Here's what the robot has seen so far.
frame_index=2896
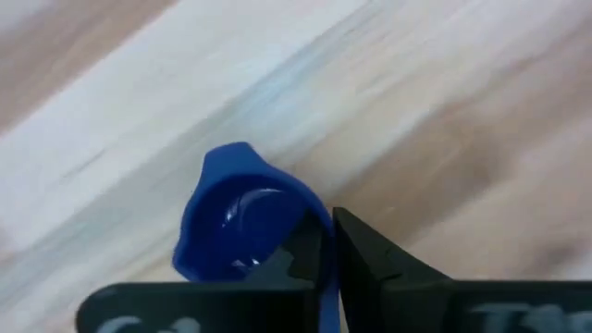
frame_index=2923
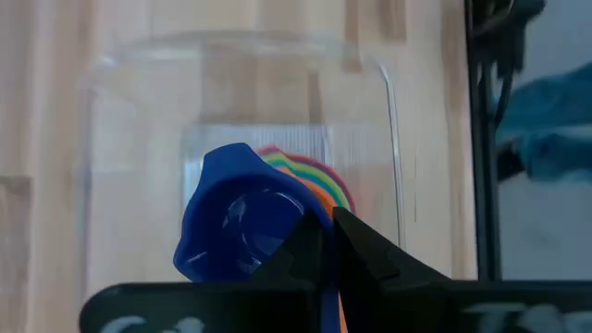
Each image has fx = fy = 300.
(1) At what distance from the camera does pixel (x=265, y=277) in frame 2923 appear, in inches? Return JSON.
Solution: {"estimate_in": 2.3}
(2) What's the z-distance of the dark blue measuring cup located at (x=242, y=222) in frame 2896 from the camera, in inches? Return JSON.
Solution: {"estimate_in": 4.6}
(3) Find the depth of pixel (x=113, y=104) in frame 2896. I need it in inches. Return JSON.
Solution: {"estimate_in": 4.7}
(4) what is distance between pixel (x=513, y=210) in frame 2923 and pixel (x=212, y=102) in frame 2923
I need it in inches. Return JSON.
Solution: {"estimate_in": 11.0}
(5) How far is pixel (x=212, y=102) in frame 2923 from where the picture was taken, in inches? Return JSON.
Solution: {"estimate_in": 10.0}
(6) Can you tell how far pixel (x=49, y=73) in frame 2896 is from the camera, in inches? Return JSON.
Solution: {"estimate_in": 4.7}
